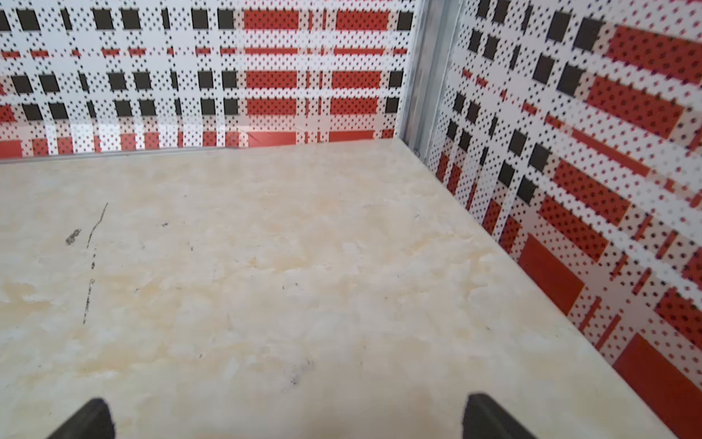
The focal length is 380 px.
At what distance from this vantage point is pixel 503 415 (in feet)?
0.302

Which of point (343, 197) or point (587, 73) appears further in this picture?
point (343, 197)

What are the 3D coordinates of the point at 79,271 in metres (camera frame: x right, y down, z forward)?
(-0.216, 0.039, 0.270)

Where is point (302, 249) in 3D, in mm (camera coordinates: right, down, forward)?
(-44, 24, 326)

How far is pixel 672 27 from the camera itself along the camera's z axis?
279 millimetres

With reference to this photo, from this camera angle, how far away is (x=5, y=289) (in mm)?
247

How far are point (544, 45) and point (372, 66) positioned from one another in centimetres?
20.7

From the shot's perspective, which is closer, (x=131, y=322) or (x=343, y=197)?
(x=131, y=322)

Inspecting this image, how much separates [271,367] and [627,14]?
0.340 m

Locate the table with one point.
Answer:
(213,256)

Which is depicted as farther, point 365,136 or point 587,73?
point 365,136

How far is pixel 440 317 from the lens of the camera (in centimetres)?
28.9

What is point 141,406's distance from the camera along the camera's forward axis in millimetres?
203

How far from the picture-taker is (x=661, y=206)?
11.58 inches

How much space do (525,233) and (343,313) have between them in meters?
0.228

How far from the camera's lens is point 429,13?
471mm

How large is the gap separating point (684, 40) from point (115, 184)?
1.559 feet

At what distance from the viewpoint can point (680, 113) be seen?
0.280 metres
